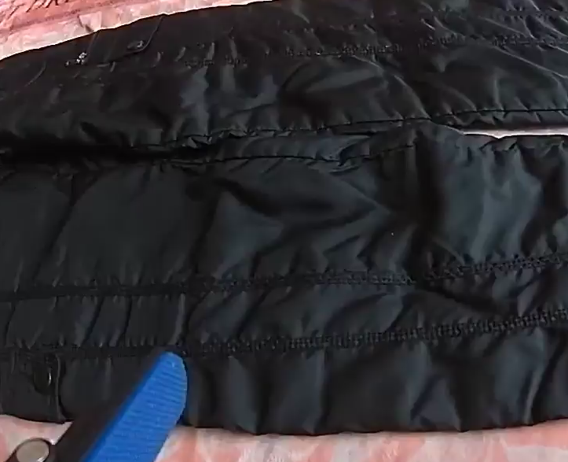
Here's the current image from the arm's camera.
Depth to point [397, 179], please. The distance from the camera to point [397, 179] is 31.1 centimetres.
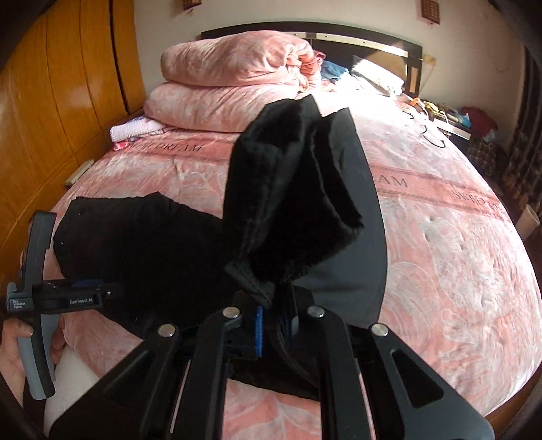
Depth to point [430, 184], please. The distance from the camera to point [430, 184] is 43.9 centimetres.
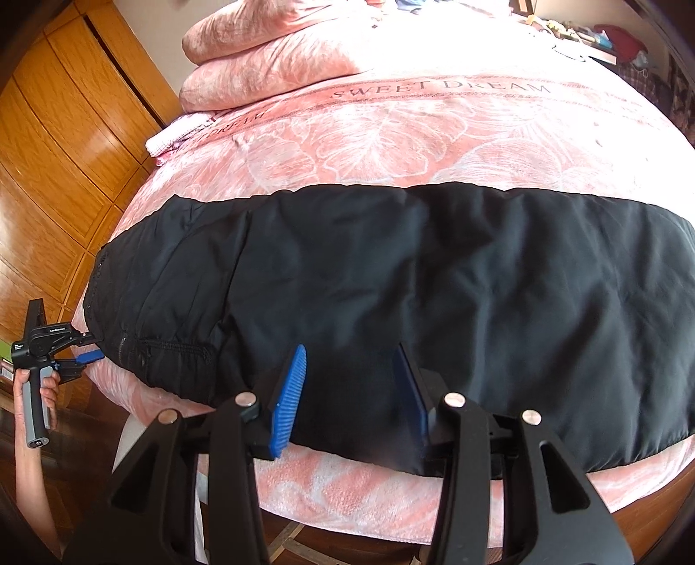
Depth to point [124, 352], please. The distance from the camera to point [124, 352] is 21.7 centimetres.
